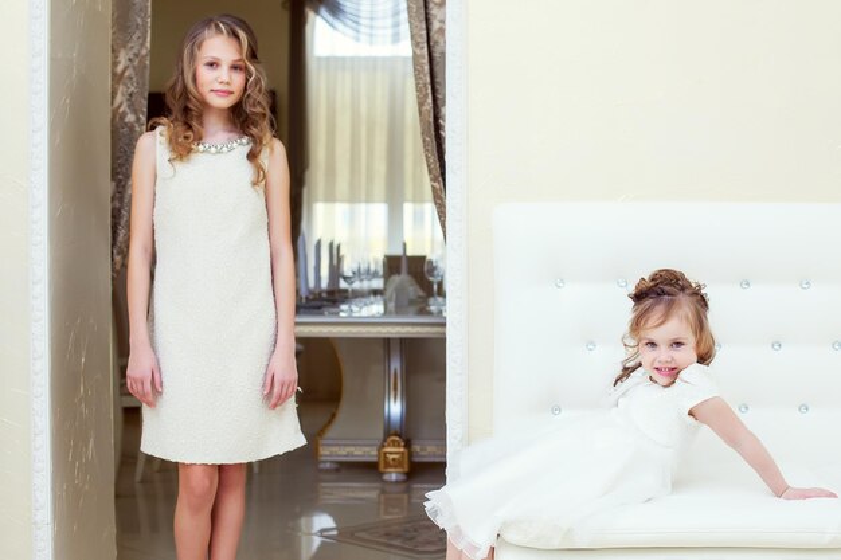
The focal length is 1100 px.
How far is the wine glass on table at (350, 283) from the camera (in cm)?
593.0
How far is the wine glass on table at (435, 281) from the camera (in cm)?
563.5
